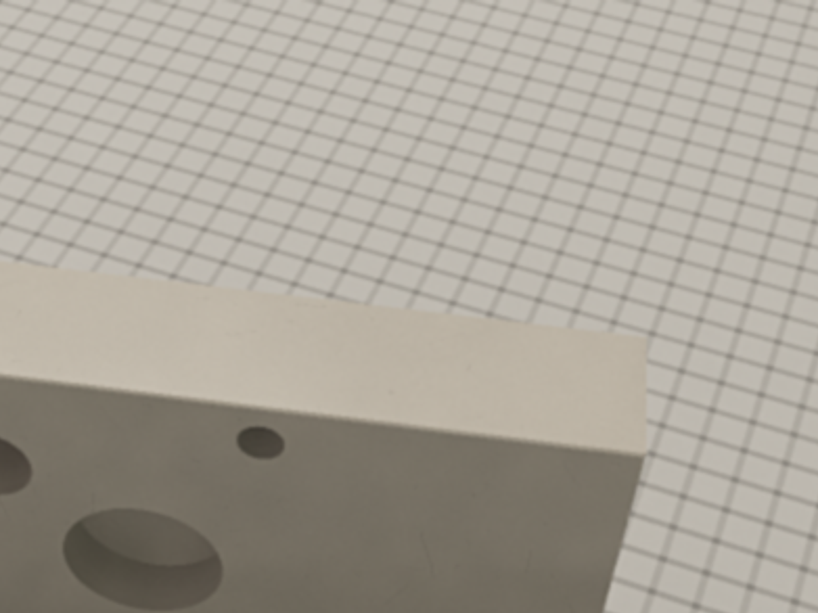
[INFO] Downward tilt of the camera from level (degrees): 44
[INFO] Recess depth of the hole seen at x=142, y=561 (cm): 1.2
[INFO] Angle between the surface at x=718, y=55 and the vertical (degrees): 90
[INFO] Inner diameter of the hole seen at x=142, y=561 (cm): 3.3
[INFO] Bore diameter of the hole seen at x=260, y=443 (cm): 0.9
